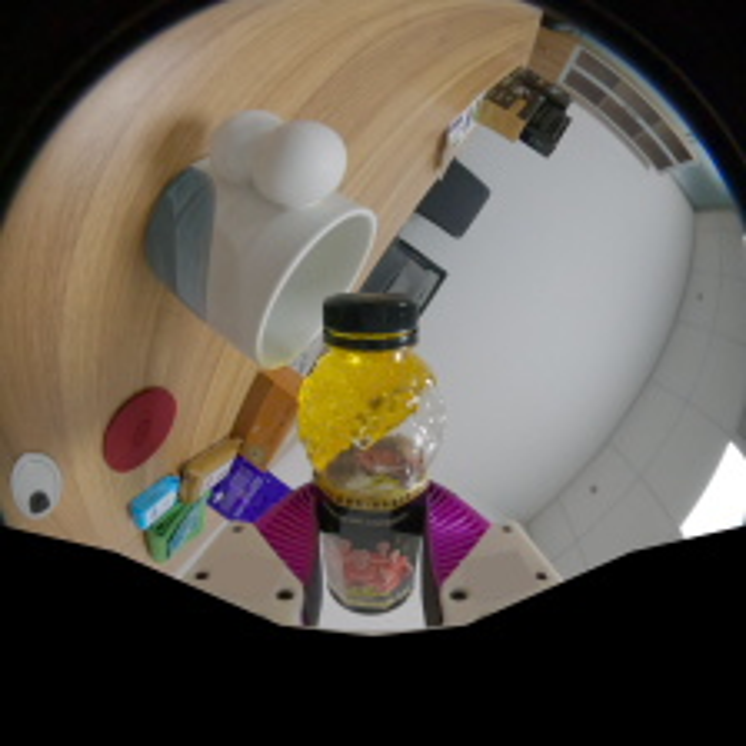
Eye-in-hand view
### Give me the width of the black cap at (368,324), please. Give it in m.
Approx. 0.018 metres.

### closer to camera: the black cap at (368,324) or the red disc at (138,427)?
The black cap.

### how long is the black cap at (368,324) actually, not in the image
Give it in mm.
Approx. 32 millimetres.

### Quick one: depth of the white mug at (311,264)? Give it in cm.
Approx. 16.4 centimetres.

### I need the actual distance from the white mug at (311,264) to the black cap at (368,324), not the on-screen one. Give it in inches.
Approx. 3.6 inches.

